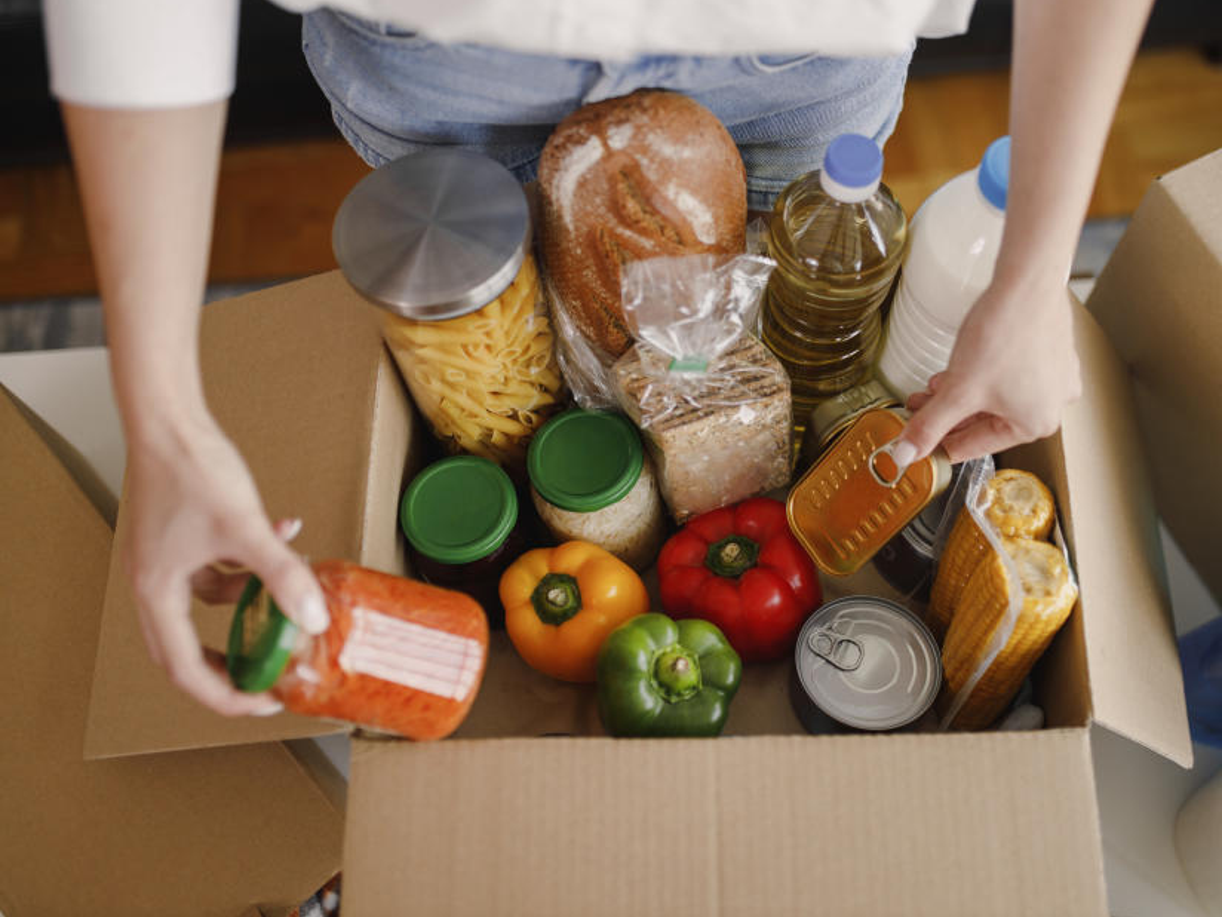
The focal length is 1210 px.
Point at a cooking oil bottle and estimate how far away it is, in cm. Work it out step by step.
Position in the image: (832, 270)
Edge pixels: (800, 428), (853, 134)
Size in pixels = sqrt((853 - 800)**2 + (428 - 134)**2) = 299 px
Physical size ~ 18.1 cm
Distance = focal length * physical size / size in pixels = 1210 * 18.1 / 299 = 73.2 cm
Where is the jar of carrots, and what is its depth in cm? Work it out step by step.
Position in the image: (367, 653)
Edge pixels: (230, 641), (482, 662)
Size in pixels = sqrt((482 - 230)**2 + (662 - 641)**2) = 253 px
Physical size ~ 11.8 cm
Distance = focal length * physical size / size in pixels = 1210 * 11.8 / 253 = 56.4 cm
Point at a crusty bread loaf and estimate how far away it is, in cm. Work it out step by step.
Position in the image: (633, 201)
Edge pixels: (565, 304), (699, 106)
Size in pixels = sqrt((699 - 565)**2 + (304 - 106)**2) = 239 px
Physical size ~ 13.3 cm
Distance = focal length * physical size / size in pixels = 1210 * 13.3 / 239 = 67.3 cm
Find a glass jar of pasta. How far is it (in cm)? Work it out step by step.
Position in the image: (457, 296)
Edge pixels: (407, 156), (519, 471)
Size in pixels = sqrt((519 - 407)**2 + (471 - 156)**2) = 334 px
Physical size ~ 18.2 cm
Distance = focal length * physical size / size in pixels = 1210 * 18.2 / 334 = 65.9 cm
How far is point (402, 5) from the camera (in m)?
0.531
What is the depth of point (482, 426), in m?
0.737
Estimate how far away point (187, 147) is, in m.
0.509
